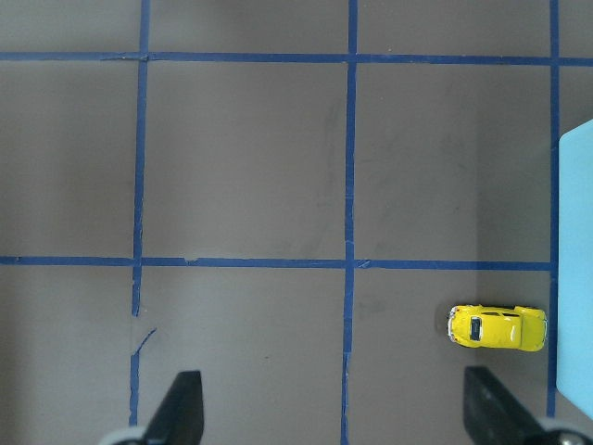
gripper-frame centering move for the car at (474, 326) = 17.9 cm right and 8.4 cm down
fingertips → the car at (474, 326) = 36.0 cm
